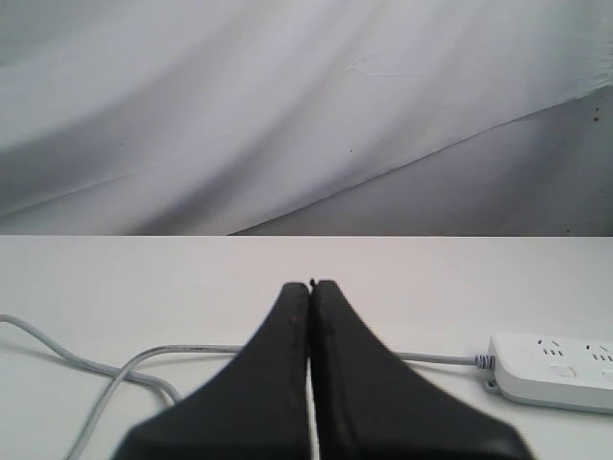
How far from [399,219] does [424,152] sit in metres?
0.14

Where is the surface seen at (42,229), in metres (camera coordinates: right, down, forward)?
(-0.450, 0.035, 0.817)

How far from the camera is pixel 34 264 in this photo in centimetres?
61.4

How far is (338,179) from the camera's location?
0.86 metres

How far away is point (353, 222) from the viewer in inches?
35.36

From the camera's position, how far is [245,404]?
0.209ft

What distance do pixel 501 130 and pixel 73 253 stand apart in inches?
28.74

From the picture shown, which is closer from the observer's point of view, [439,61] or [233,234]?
[439,61]

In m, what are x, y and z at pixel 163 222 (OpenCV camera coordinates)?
(-0.252, 0.025, 0.840)

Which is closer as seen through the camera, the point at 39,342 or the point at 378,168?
the point at 39,342

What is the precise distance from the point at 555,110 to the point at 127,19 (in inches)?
28.98

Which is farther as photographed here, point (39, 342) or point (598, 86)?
point (598, 86)

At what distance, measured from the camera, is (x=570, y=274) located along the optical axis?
24.27 inches

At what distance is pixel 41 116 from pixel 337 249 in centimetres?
51.0

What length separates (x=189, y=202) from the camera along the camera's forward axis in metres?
0.83

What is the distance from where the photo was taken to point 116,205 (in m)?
0.82

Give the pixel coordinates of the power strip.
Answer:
[555, 368]

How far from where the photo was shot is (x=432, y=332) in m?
0.49
